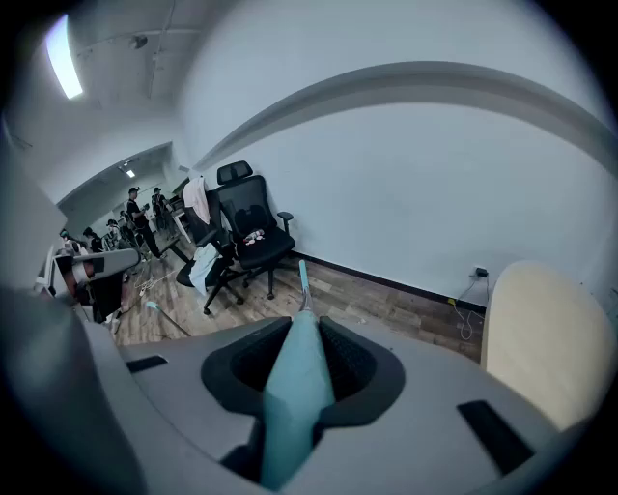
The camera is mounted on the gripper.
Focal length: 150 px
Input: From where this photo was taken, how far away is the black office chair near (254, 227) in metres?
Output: 1.44 meters
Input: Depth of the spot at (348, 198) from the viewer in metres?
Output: 1.00 meters
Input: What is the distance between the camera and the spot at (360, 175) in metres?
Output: 0.85 meters
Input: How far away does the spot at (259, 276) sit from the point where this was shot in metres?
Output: 1.61 meters
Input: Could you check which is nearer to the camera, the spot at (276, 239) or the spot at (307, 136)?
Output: The spot at (307, 136)
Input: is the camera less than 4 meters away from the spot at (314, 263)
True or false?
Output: True
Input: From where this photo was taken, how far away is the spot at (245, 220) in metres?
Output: 1.39 meters
